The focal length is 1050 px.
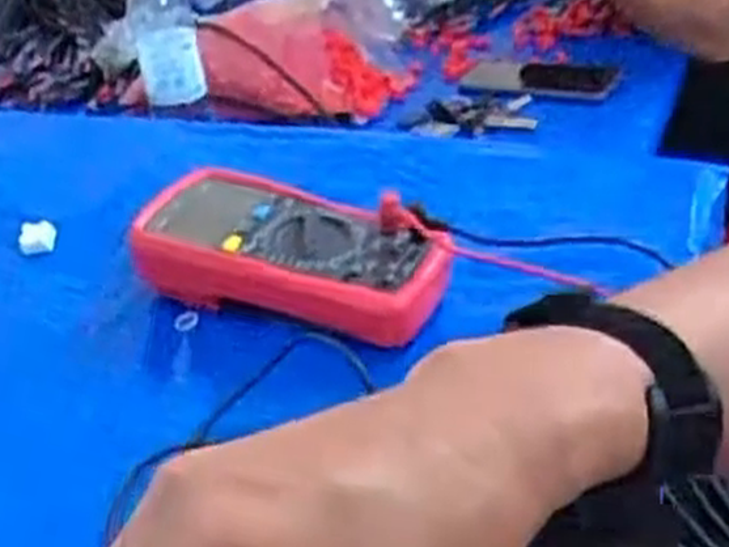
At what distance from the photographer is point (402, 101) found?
112.2cm

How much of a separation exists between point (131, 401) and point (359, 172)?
258 millimetres

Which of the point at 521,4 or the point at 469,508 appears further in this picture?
the point at 521,4

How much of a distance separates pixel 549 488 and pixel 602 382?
0.043 m

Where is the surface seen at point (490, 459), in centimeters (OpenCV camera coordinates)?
(3.2, 4.7, 26.9)

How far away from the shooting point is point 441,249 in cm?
55.8

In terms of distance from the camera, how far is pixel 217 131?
2.677 feet

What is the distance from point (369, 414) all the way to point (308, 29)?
891 millimetres

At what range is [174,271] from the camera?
0.585 m

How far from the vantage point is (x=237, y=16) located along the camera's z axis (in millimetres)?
1118

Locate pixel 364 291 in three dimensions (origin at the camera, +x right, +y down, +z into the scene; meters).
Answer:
(0.000, 0.009, 0.550)

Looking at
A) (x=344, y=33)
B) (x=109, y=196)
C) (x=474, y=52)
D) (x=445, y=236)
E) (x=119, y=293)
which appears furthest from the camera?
(x=474, y=52)

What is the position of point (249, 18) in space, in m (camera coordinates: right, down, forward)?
(-0.124, -0.273, 1.110)

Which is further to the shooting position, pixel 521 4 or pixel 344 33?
pixel 521 4

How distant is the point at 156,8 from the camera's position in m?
1.183

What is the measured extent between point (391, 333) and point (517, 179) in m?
0.210

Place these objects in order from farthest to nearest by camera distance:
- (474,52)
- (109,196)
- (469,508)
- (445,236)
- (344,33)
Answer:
1. (474,52)
2. (344,33)
3. (109,196)
4. (445,236)
5. (469,508)

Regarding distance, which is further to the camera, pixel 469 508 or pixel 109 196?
pixel 109 196

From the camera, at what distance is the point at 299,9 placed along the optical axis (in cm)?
110.9

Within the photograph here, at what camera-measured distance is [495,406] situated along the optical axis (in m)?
0.295

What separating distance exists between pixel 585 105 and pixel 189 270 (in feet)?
2.140

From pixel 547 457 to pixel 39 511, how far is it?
31.0cm

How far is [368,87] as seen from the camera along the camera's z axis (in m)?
1.126
